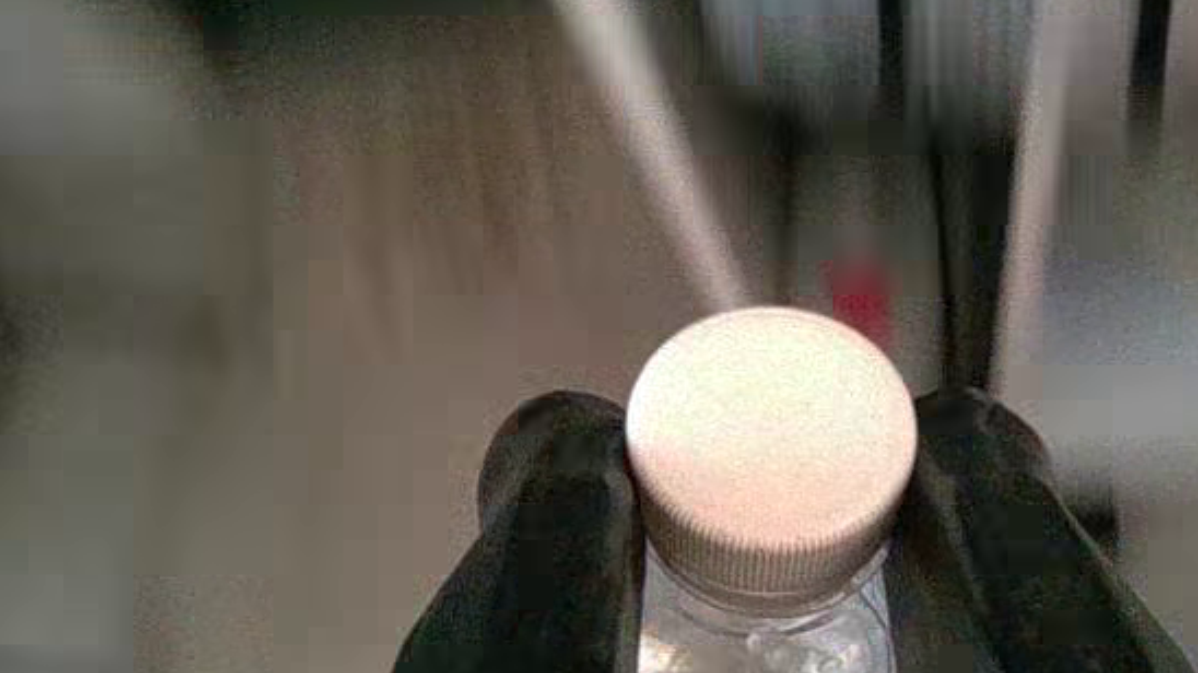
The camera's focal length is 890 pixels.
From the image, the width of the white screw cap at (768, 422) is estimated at 1.0 inches.
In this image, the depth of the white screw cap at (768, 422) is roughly 3.4 inches.
